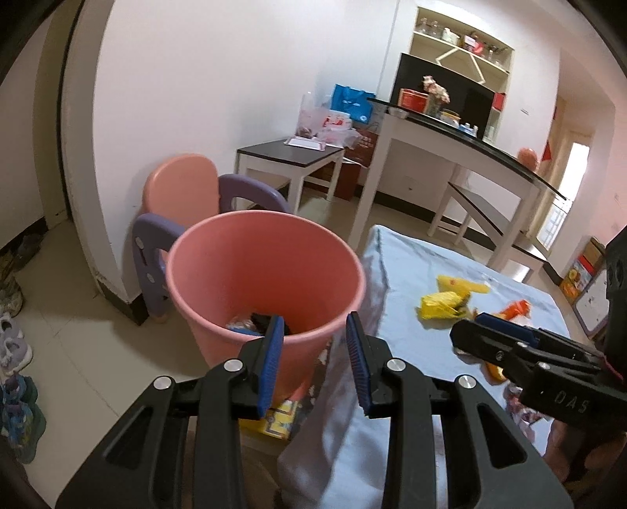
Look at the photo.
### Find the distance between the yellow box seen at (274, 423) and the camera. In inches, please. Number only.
12

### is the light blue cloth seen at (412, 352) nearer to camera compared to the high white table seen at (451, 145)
yes

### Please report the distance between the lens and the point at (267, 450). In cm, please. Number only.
42

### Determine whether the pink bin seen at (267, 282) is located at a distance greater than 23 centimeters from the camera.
yes

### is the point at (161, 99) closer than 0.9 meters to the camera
yes

